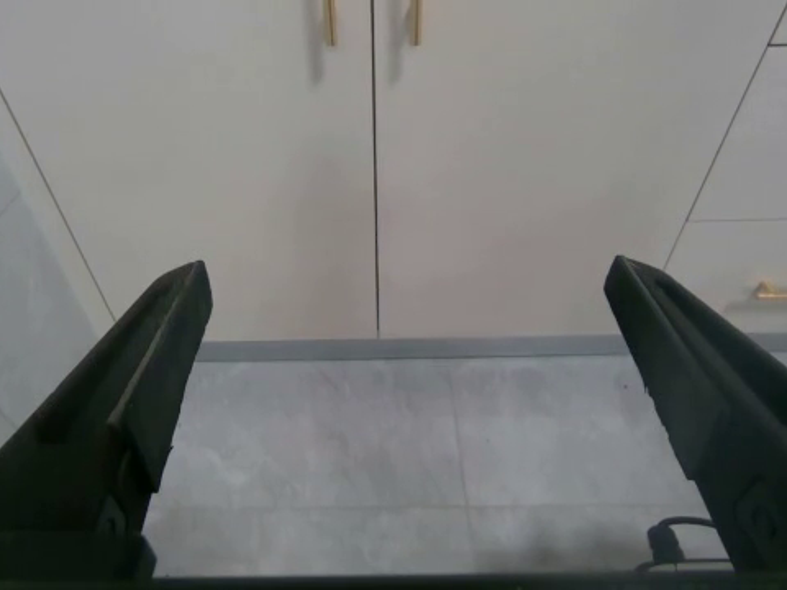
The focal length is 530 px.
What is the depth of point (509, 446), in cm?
87.3
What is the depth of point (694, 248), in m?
0.775
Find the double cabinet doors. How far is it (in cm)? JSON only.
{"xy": [538, 164], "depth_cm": 66.8}
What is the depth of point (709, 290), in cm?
83.6
